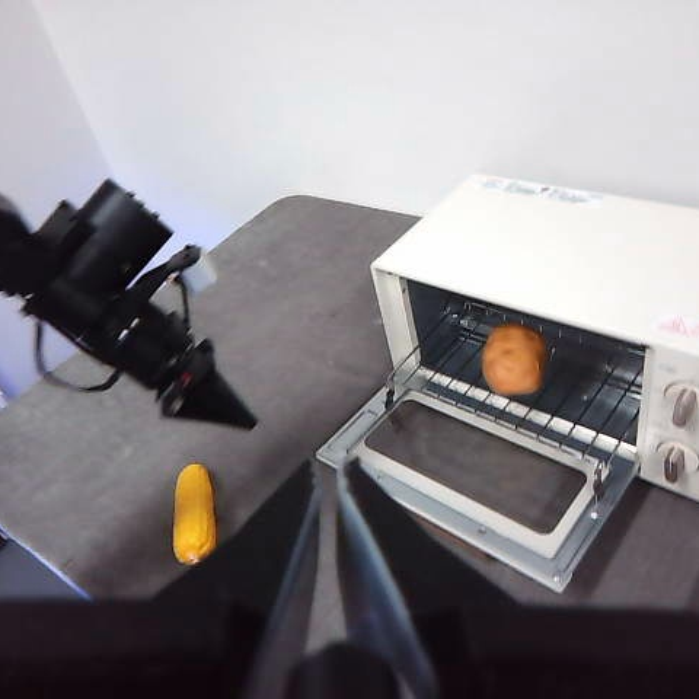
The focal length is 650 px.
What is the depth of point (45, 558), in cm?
74.2
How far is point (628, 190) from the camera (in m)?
0.860
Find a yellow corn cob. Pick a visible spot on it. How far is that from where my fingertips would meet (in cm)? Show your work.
Where the fingertips would meet: at (334, 474), depth: about 13.4 cm
Yellow corn cob: at (195, 523), depth: about 69.4 cm
Ahead = object depth - fingertip depth = 69.4 - 13.4 = 56.0 cm
Right of the fingertips: about -14.7 cm
Down from the fingertips: about 16.0 cm
Distance = sqrt(ahead^2 + right^2 + down^2) = sqrt(56.0^2 + (-14.7)^2 + 16.0^2) = 60.1 cm
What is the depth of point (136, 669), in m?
0.052
